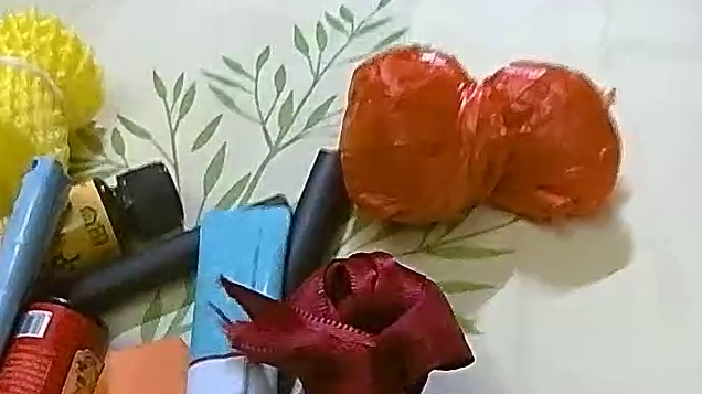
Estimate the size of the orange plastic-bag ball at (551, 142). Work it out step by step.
Real size: about 4.2 cm
Opposite edges: (548, 64), (555, 219)
Apparent size = sqrt((555 - 548)^2 + (219 - 64)^2) = 155 px
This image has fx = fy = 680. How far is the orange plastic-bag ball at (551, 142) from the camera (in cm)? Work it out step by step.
Distance from the camera = focal length * real size / apparent size = 680 * 4.2 / 155 = 18.4 cm
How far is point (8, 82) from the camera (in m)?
0.181
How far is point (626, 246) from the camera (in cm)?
18.1
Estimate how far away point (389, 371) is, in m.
0.118
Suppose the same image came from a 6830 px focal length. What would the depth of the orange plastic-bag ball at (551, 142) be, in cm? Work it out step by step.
Distance from the camera = focal length * real size / apparent size = 6830 * 4.2 / 155 = 185.1 cm
